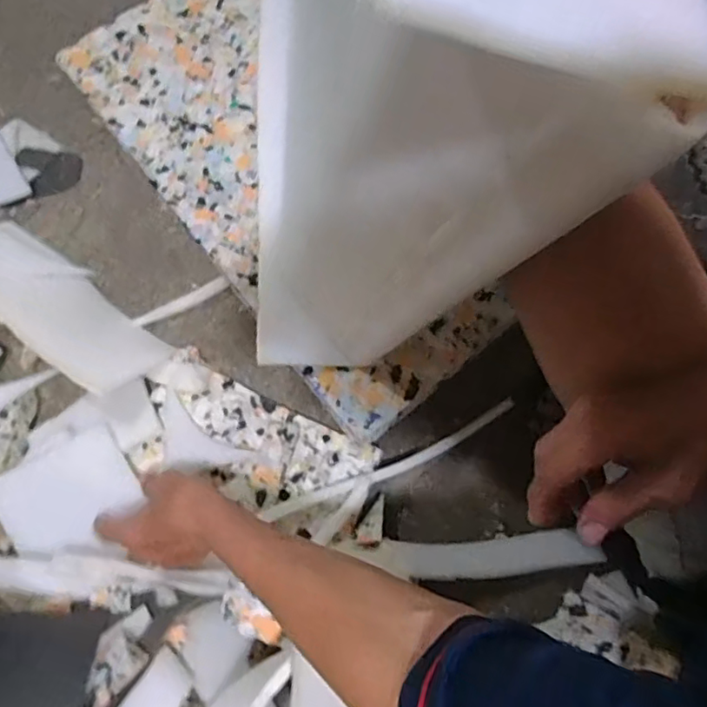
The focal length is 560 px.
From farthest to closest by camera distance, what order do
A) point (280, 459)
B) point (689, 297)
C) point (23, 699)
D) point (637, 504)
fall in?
point (280, 459) → point (23, 699) → point (689, 297) → point (637, 504)

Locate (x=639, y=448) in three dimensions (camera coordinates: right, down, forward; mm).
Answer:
(160, 52, 310)

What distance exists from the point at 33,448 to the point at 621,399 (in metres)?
0.587

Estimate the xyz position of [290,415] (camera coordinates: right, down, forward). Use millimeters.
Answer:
(-68, 66, 655)

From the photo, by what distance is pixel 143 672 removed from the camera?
19.93 inches

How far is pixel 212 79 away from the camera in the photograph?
2.433 feet

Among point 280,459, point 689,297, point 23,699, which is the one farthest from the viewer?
point 280,459

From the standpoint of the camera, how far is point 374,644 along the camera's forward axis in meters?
0.342

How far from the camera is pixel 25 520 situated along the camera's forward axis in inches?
22.80

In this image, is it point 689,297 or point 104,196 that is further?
point 104,196

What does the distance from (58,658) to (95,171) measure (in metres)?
0.562

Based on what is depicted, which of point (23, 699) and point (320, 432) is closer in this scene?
point (23, 699)

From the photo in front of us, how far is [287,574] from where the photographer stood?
404mm

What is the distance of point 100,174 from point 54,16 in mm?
283

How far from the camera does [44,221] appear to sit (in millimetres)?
742

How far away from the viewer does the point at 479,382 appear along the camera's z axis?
2.203ft

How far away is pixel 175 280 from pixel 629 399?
0.566 meters

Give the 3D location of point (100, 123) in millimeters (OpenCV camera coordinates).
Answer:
(-339, -314, 761)

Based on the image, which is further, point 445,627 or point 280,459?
point 280,459

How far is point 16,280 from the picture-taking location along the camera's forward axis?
66.0 centimetres

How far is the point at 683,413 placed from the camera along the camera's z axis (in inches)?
12.24

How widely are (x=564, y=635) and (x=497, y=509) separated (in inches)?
5.65

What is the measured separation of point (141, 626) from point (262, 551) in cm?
19.4
